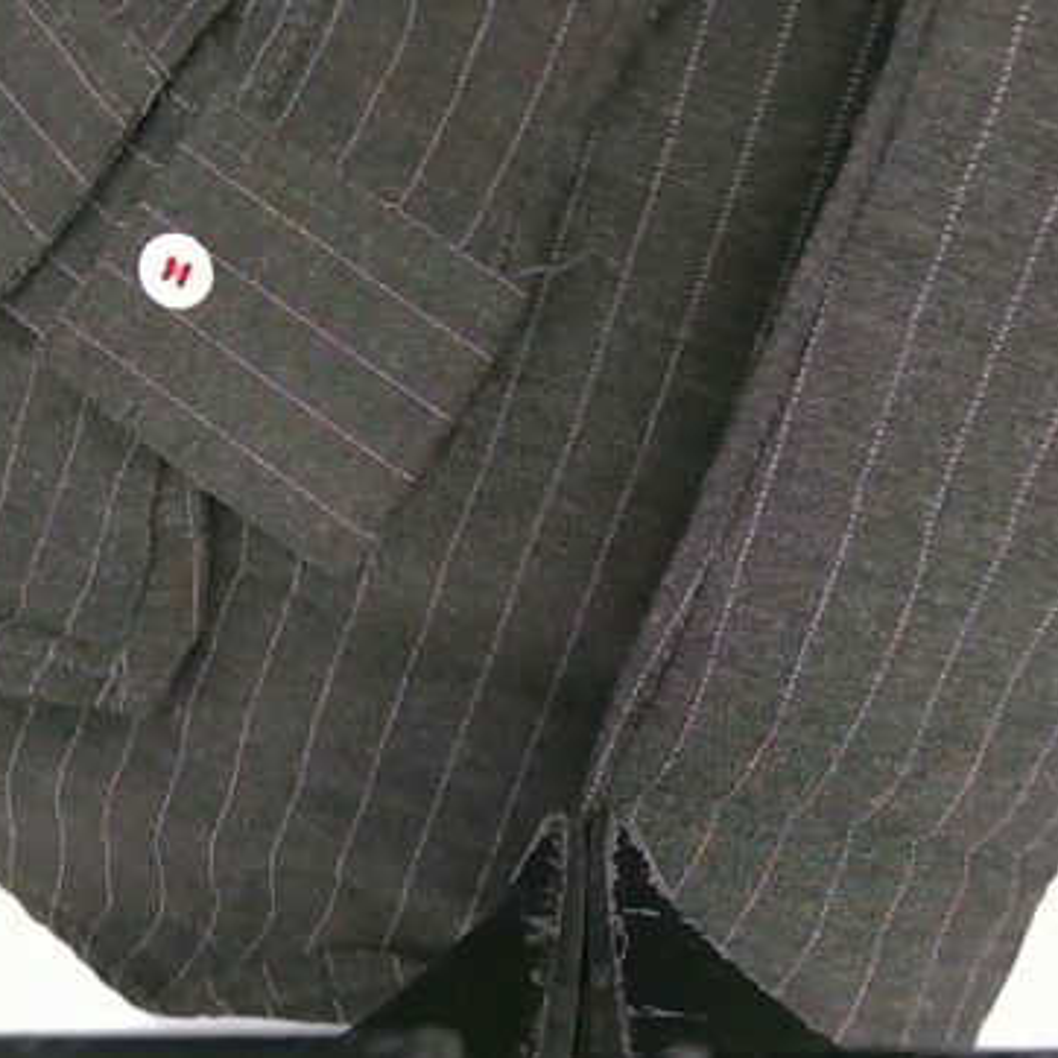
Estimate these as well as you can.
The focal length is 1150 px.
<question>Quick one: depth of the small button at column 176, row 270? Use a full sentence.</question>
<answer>In this image, the depth of the small button at column 176, row 270 is roughly 18.4 centimetres.</answer>
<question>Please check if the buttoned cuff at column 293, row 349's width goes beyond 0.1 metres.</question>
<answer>nope</answer>
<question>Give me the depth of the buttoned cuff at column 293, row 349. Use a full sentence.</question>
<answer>The estimated depth of the buttoned cuff at column 293, row 349 from the camera is 18.1 centimetres.</answer>
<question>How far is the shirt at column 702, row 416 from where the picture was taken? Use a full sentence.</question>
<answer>Measured from the camera, the shirt at column 702, row 416 is 18.3 centimetres away.</answer>
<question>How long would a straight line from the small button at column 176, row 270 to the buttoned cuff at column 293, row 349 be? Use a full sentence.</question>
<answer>The actual distance between the small button at column 176, row 270 and the buttoned cuff at column 293, row 349 is close to 2.4 centimetres.</answer>
